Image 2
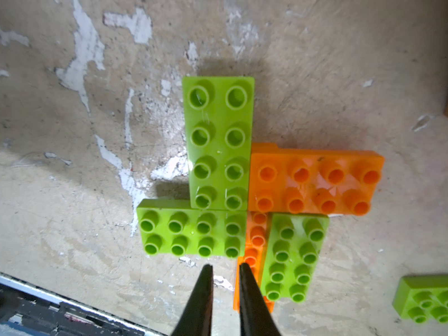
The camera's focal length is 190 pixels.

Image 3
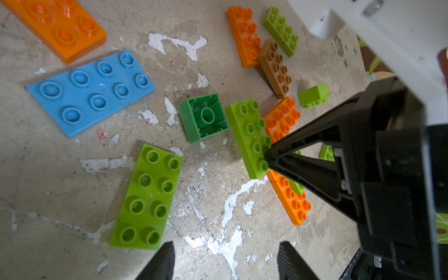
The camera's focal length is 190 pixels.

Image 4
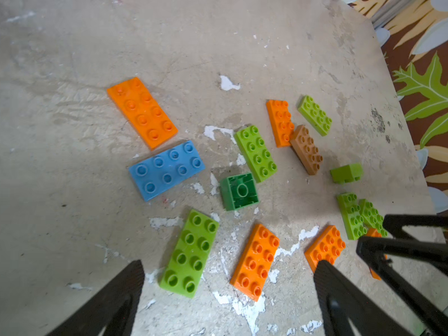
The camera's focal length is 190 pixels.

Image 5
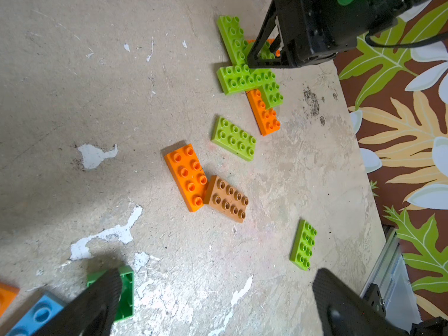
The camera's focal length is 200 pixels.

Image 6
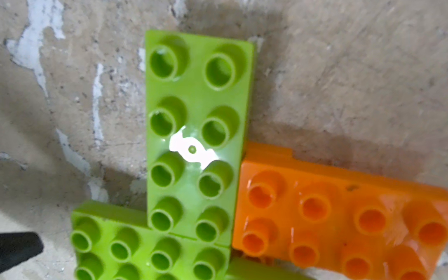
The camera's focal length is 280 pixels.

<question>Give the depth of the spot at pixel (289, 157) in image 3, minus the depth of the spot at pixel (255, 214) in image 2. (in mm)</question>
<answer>48 millimetres</answer>
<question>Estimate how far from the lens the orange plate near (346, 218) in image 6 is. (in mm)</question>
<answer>81 millimetres</answer>
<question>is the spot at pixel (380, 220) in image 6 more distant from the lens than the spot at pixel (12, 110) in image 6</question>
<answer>No</answer>
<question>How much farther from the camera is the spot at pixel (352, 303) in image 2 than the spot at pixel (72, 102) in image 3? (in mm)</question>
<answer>40 millimetres</answer>
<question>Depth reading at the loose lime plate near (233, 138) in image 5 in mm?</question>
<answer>251 millimetres</answer>
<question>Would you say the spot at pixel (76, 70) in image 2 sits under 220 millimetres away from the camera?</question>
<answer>Yes</answer>
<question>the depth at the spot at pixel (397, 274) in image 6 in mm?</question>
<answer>77 millimetres</answer>
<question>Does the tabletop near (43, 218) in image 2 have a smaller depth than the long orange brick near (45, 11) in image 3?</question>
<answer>No</answer>
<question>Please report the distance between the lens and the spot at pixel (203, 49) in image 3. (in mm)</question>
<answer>194 millimetres</answer>
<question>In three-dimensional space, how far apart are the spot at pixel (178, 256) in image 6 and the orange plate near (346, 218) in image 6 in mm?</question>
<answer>60 millimetres</answer>
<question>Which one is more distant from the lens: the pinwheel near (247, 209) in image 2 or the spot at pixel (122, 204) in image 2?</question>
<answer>The spot at pixel (122, 204) in image 2</answer>
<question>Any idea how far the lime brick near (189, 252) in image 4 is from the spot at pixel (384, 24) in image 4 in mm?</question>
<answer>867 millimetres</answer>
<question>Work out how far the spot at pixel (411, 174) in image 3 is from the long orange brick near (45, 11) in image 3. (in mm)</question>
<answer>195 millimetres</answer>
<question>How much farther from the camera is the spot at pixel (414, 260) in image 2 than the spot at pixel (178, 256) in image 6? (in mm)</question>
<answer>35 millimetres</answer>
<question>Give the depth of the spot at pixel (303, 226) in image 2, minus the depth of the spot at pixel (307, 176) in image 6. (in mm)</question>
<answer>25 millimetres</answer>
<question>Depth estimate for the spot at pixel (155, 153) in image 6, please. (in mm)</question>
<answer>92 millimetres</answer>
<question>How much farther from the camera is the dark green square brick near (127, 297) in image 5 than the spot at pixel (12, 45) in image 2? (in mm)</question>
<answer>57 millimetres</answer>
